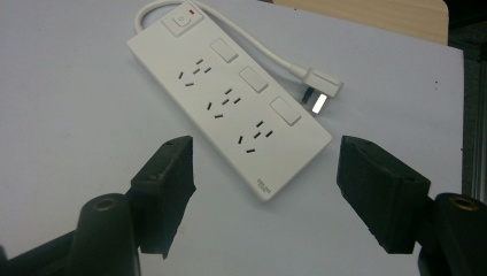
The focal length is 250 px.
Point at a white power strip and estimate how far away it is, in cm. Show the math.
Location: (265, 135)
Edges: (195, 123), (257, 64)
Apparent span = sqrt((257 - 195)^2 + (123 - 64)^2) = 86 px
Actual span: about 8.4 cm
Depth = focal length * actual span / apparent span = 250 * 8.4 / 86 = 24.4 cm
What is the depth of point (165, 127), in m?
0.25
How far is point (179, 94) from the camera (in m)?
0.24
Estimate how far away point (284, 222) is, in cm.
22.7
